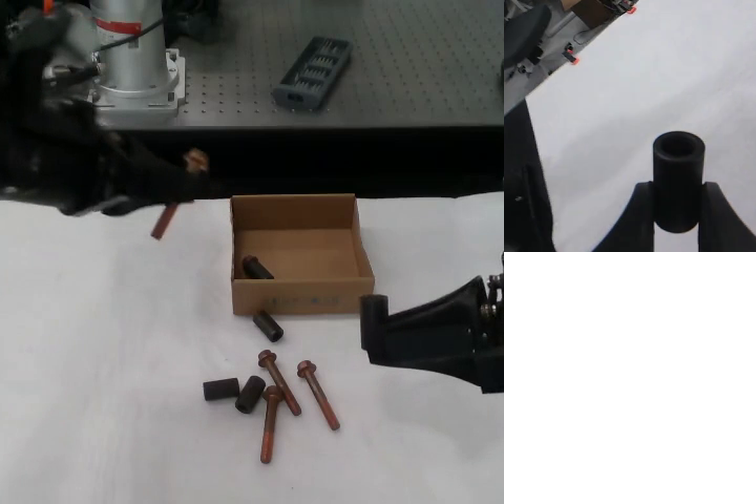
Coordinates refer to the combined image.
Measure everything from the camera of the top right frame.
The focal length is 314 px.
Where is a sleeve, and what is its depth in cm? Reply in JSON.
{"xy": [679, 169], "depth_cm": 10.2}
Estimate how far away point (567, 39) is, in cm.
259.0
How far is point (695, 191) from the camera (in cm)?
10.8
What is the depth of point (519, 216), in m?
0.45
